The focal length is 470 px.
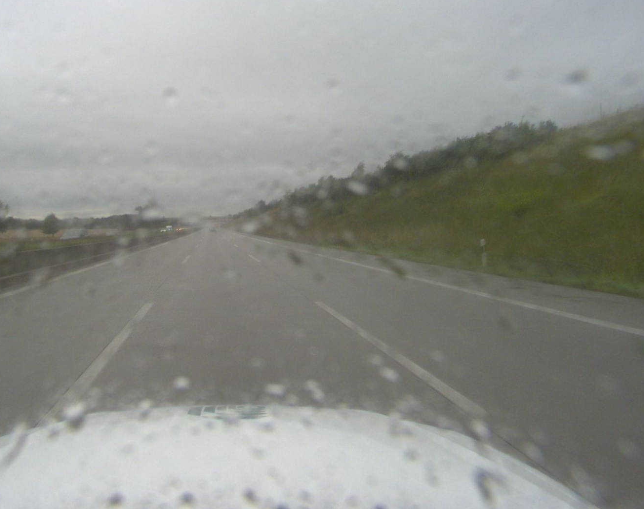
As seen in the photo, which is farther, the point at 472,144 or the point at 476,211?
the point at 472,144

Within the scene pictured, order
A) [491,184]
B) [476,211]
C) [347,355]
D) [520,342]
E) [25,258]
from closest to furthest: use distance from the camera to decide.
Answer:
[347,355]
[520,342]
[25,258]
[476,211]
[491,184]

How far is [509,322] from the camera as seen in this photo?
8317 millimetres

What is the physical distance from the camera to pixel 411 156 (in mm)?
67830

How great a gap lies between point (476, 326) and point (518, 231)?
18.0 meters

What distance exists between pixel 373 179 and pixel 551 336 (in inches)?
2712

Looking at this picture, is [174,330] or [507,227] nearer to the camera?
[174,330]

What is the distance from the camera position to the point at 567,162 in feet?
106

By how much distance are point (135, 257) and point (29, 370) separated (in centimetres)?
2066

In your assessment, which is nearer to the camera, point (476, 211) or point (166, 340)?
point (166, 340)

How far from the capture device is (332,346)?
20.6 feet

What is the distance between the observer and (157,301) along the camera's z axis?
379 inches

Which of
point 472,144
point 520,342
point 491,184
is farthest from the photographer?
point 472,144

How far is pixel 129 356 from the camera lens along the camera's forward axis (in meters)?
5.74

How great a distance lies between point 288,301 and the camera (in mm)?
9968

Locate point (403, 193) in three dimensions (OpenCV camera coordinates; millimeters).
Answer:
(8551, -6913, 56401)

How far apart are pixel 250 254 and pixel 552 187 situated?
15994 millimetres

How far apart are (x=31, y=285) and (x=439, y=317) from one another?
34.3ft

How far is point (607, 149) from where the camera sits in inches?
1211

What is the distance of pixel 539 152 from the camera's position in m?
39.3

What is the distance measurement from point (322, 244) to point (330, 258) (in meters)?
15.7

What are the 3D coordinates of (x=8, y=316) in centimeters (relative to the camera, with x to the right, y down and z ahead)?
(-548, 111, 739)

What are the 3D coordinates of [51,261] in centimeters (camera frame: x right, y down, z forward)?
(-958, 28, 1523)
